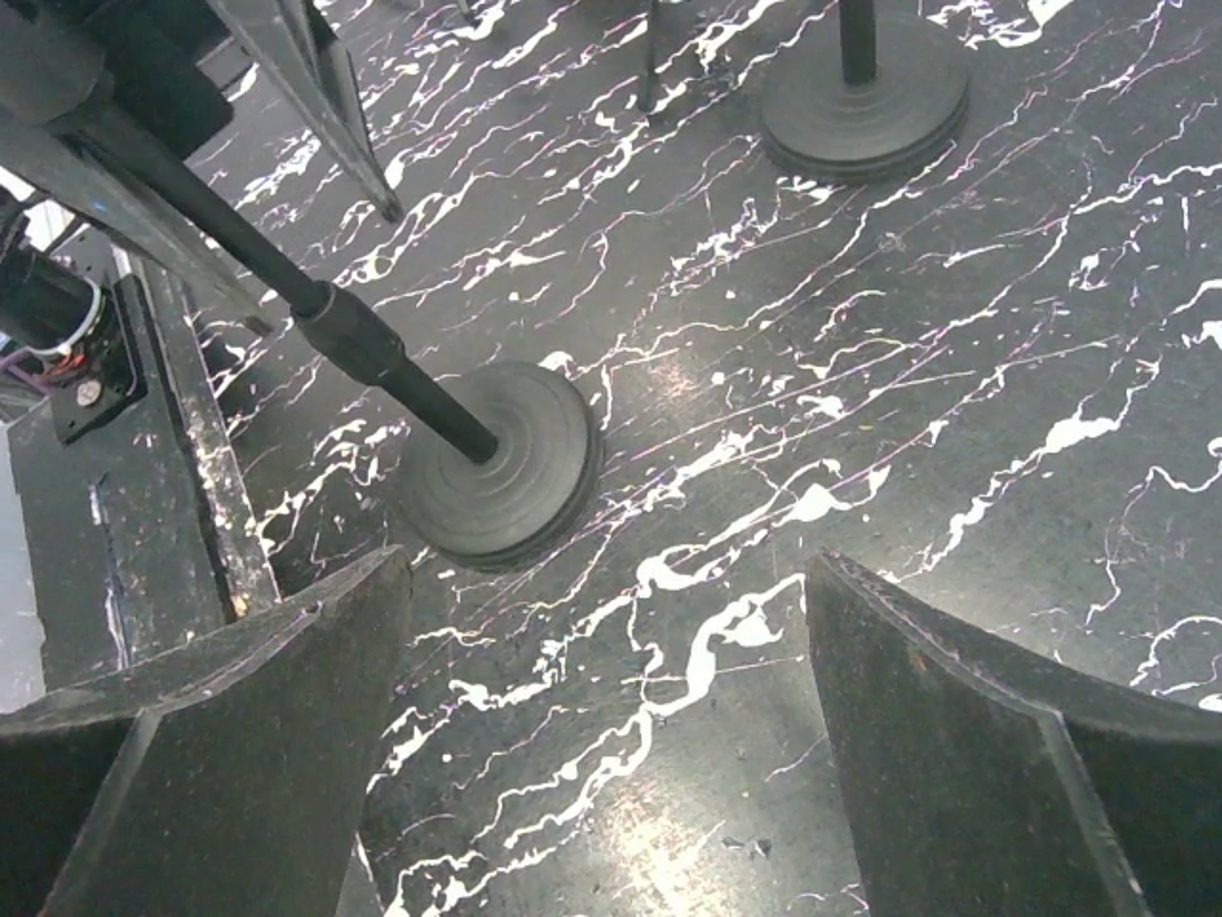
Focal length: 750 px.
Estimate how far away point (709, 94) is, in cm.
44.6
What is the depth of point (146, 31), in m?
0.213
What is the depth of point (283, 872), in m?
0.092
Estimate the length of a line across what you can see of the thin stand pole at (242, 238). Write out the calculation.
Actual span ≈ 21.2 cm
Endpoints: (96, 109), (489, 458)
Apparent span = √((489 - 96)² + (458 - 109)²) = 526 px
